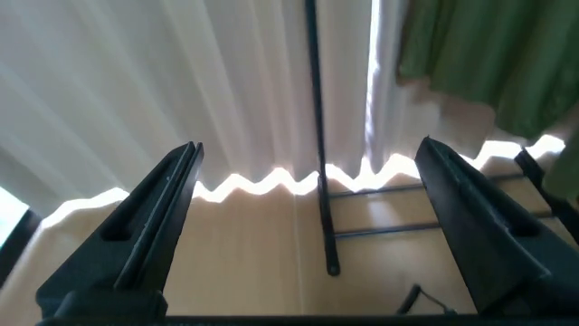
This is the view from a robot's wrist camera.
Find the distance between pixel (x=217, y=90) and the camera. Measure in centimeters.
Depth: 86.4 centimeters.
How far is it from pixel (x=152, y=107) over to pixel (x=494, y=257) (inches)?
Straight line: 37.0 inches.
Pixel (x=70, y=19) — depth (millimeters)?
Approximately 707 millimeters.
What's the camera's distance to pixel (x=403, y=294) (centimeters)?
It's about 86.4 centimeters away.
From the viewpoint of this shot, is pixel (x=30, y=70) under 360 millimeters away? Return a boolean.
False
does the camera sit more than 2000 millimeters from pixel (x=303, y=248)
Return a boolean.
False
